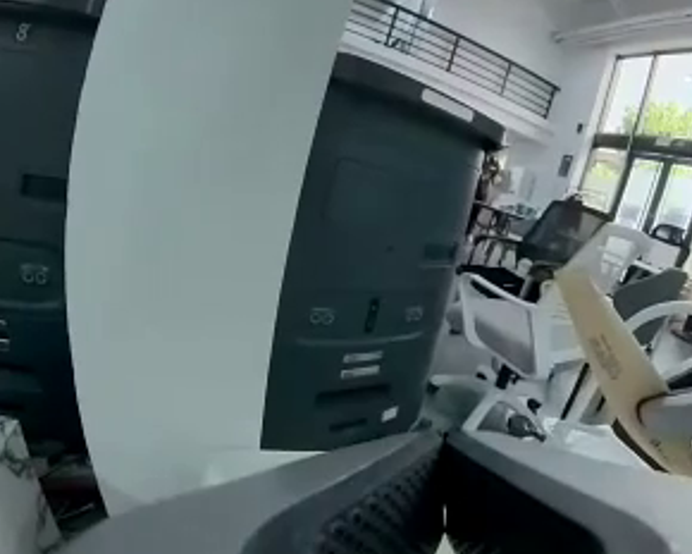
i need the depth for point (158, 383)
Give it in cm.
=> 38.3 centimetres
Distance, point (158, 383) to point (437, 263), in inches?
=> 24.2 inches
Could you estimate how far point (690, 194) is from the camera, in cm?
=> 364.7 centimetres
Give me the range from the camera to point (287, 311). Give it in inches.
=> 27.3 inches
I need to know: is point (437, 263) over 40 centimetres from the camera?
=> yes
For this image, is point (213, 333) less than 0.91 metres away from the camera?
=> yes
